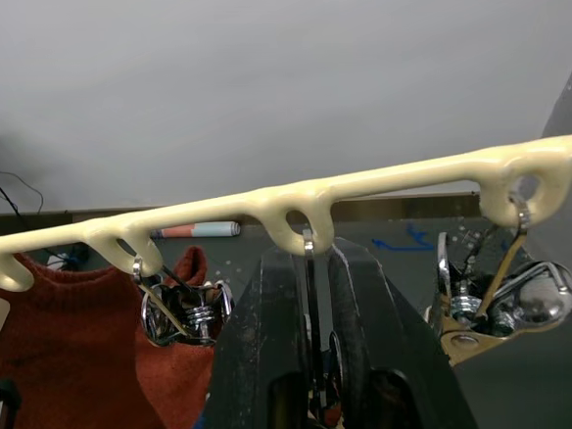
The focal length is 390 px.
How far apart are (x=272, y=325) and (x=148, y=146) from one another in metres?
0.934

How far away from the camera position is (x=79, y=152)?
0.946 metres

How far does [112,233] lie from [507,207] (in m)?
0.084

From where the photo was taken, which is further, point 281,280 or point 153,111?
point 153,111

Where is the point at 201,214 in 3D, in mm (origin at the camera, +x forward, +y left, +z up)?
(85, 19, 0)

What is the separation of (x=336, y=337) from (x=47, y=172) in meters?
1.153

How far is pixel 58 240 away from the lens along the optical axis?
9.1 cm

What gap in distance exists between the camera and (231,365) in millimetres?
61

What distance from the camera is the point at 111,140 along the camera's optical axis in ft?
2.989

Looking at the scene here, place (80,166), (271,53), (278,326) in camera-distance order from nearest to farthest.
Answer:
(278,326), (271,53), (80,166)

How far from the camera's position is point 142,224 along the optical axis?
0.084m

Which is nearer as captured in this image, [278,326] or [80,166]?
[278,326]

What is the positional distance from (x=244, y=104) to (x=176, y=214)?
0.776m

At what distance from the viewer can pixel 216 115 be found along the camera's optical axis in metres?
0.843

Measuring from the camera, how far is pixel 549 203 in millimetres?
76

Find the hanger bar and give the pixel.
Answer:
[374,183]

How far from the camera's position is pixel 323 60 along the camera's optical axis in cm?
74.9

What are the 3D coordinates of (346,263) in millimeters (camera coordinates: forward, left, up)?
(79, -12, -10)
